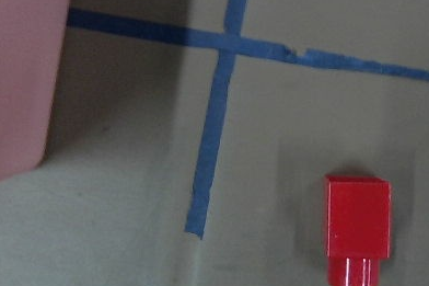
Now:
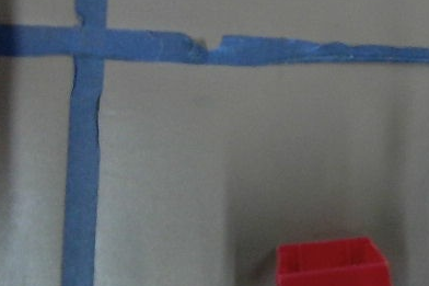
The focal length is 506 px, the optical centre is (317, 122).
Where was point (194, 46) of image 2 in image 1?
[290, 53]
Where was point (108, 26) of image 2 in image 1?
[241, 35]
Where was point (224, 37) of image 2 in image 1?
[308, 50]
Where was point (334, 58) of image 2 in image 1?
[370, 69]
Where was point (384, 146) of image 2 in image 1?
[394, 125]
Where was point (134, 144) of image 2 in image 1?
[247, 105]
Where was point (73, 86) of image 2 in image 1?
[217, 66]
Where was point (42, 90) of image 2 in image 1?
[198, 67]
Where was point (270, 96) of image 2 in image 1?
[330, 87]
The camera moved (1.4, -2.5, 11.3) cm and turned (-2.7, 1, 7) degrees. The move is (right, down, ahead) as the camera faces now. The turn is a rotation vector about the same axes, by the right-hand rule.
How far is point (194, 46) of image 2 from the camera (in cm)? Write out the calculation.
In image 1: (290, 53)
Lens distortion: small
Corrected for the turn = (290, 53) rotated by (2.7, -1, -7) degrees = (271, 33)
Parallax in x = 271 - 194 = 77 px
Pixels from centre = 271 - 317 = -46 px
Depth = (focal length × move right - pixels from centre × move ahead) / parallax = (506 × 1.4 - (-46) × 11.3) / 77 = (708.4 - (-519.8)) / 77 = 1228.2 / 77 = 16.0 cm
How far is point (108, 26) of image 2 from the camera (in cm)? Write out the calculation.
In image 1: (241, 35)
Lens distortion: small
Corrected for the turn = (241, 35) rotated by (2.7, -1, -7) degrees = (220, 21)
Parallax in x = 220 - 108 = 112 px
Pixels from centre = 220 - 317 = -97 px
Depth = (focal length × move right - pixels from centre × move ahead) / parallax = (506 × 1.4 - (-97) × 11.3) / 112 = (708.4 - (-1096.1)) / 112 = 1804.5 / 112 = 16.1 cm
